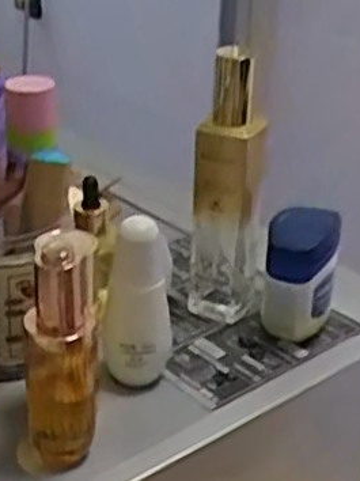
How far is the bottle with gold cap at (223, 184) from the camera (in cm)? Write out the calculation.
Opposite edges: (237, 45), (219, 322)
True size ≈ 19.1 cm
Size in pixels = sqrt((237 - 219)^2 + (322 - 45)^2) = 278 px
Focal length ≈ 890 px
Distance = focal length * true size / size in pixels = 890 * 19.1 / 278 = 61.1 cm
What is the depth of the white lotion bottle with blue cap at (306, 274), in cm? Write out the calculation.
Opposite edges: (307, 207), (293, 341)
True size ≈ 9.2 cm
Size in pixels = sqrt((307 - 293)^2 + (341 - 207)^2) = 135 px
Distance = focal length * true size / size in pixels = 890 * 9.2 / 135 = 60.7 cm
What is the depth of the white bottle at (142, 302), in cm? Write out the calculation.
Opposite edges: (135, 214), (138, 388)
True size ≈ 10.6 cm
Size in pixels = sqrt((138 - 135)^2 + (388 - 214)^2) = 174 px
Distance = focal length * true size / size in pixels = 890 * 10.6 / 174 = 54.2 cm
